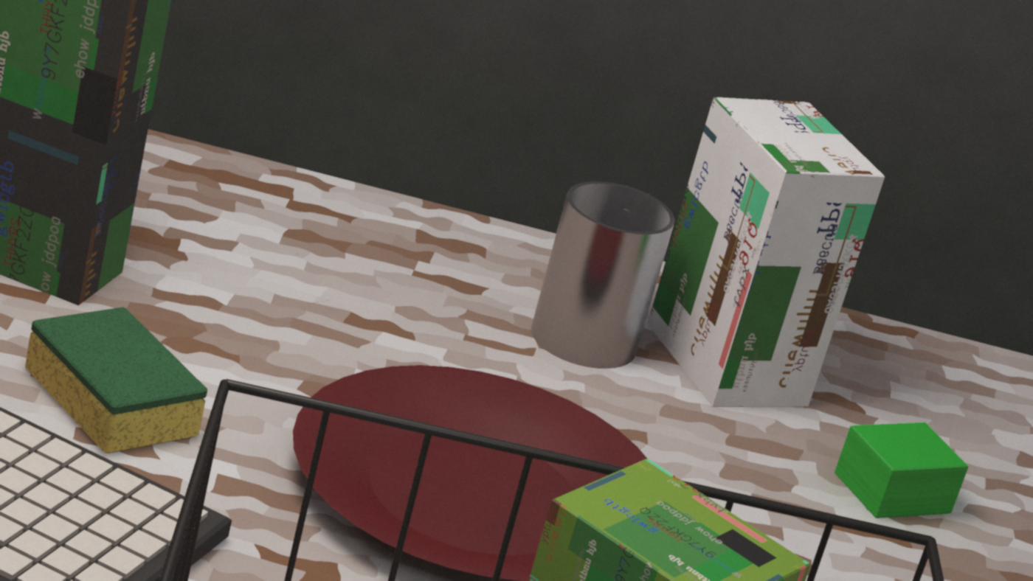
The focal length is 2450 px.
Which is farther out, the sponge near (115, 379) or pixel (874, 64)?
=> pixel (874, 64)
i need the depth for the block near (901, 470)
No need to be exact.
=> 1.4 m
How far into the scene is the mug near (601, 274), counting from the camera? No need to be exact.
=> 1.5 m
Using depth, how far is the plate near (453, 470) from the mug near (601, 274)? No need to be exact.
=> 0.2 m
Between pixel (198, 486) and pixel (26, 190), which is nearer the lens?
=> pixel (198, 486)
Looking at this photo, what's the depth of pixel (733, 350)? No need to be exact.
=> 1.5 m
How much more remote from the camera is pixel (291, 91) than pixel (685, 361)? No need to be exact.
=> 0.3 m
